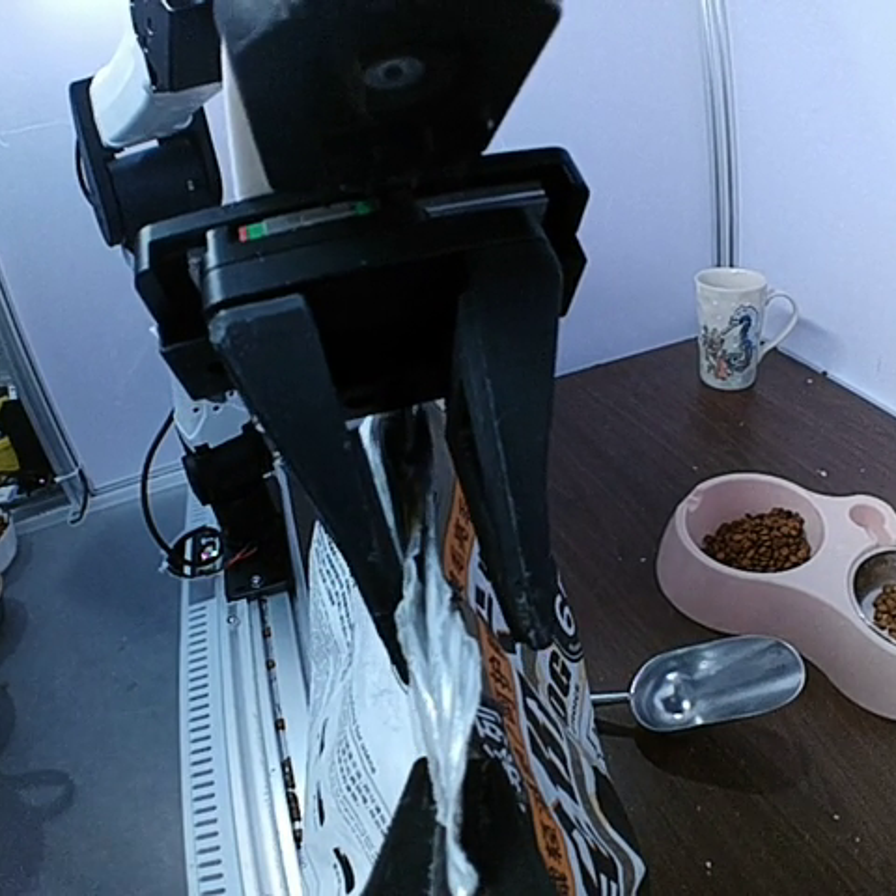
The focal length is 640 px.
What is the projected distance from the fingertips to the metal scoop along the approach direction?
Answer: 0.210 meters forward.
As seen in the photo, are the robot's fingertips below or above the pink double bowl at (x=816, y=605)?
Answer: The robot's fingertips appear below the pink double bowl at (x=816, y=605) in the photo.
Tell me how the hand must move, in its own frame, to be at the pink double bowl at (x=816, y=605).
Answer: Go 0.263 meters right, 0.179 meters down and 0.255 meters forward.
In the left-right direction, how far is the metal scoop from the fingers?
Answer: Maybe 0.190 meters right.
